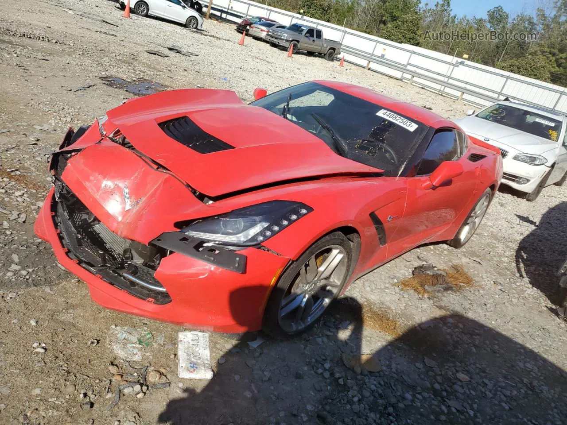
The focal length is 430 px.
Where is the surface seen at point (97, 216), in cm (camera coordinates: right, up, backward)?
(-103, -2, -236)

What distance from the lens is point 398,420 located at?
250 centimetres

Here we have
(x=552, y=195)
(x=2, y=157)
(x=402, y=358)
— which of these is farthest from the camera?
(x=552, y=195)

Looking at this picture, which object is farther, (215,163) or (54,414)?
(215,163)

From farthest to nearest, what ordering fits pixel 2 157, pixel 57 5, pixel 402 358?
1. pixel 57 5
2. pixel 2 157
3. pixel 402 358

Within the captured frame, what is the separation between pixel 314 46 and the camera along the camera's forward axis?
22.7 meters

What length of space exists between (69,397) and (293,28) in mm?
22562

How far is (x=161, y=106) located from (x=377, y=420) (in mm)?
2750

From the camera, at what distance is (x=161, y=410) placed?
2168 millimetres

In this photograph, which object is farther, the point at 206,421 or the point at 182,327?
the point at 182,327

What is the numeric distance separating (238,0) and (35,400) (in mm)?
34303

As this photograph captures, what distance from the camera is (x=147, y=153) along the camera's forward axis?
2604mm

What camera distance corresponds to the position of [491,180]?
15.8ft

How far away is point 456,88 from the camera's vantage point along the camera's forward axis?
20.1m

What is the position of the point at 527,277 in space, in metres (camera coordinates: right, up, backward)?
(2.76, -0.73, -4.82)

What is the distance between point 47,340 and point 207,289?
0.98 m

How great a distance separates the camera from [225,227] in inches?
90.5

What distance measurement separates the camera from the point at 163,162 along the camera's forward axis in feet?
8.34

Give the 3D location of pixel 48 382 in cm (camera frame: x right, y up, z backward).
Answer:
(-119, -86, -216)

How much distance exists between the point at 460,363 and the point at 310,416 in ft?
4.60

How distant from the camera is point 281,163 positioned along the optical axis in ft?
9.20

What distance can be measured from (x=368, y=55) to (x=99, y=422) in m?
23.8

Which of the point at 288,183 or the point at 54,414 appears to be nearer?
the point at 54,414
